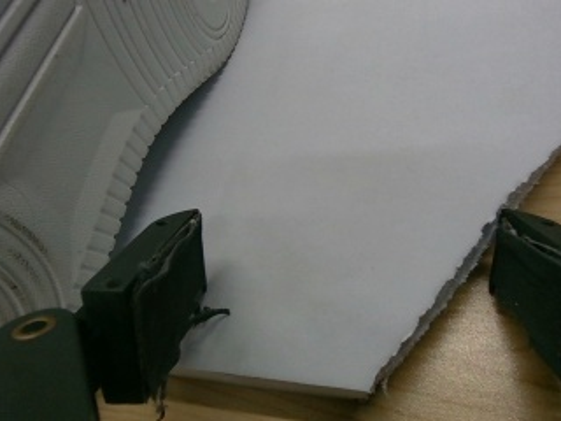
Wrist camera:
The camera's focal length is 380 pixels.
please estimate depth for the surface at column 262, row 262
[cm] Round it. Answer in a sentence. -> The camera is separated from the surface at column 262, row 262 by 11 cm.
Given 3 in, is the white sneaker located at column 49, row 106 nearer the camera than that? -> no
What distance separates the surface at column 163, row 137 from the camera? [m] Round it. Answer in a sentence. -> The z-distance from the camera to the surface at column 163, row 137 is 0.16 m.
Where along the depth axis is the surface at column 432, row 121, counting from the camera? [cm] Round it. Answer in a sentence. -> The surface at column 432, row 121 is at a depth of 12 cm.
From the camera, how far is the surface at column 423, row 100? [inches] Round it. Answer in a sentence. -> The depth of the surface at column 423, row 100 is 5 in.
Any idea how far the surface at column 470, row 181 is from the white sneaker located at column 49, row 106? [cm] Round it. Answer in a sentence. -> Measured point to point, the surface at column 470, row 181 and the white sneaker located at column 49, row 106 are 11 cm apart.
